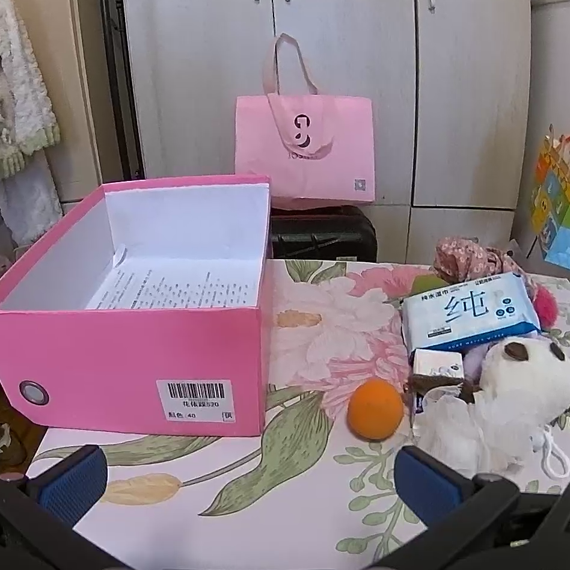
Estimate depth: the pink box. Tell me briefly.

28.1cm or so.

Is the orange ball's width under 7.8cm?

yes

